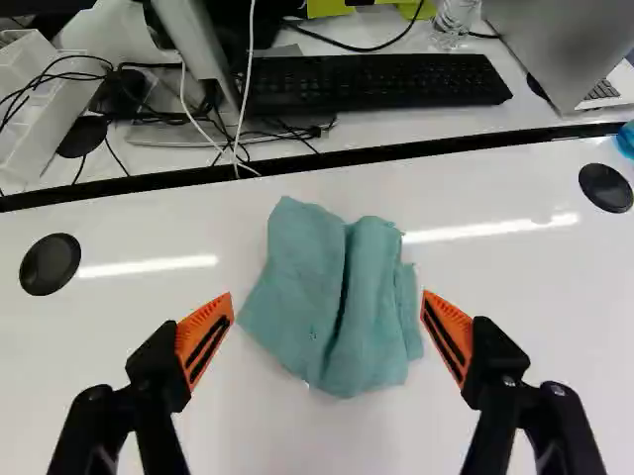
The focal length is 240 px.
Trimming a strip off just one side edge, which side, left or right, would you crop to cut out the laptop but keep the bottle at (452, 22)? Right
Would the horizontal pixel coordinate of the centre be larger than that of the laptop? No
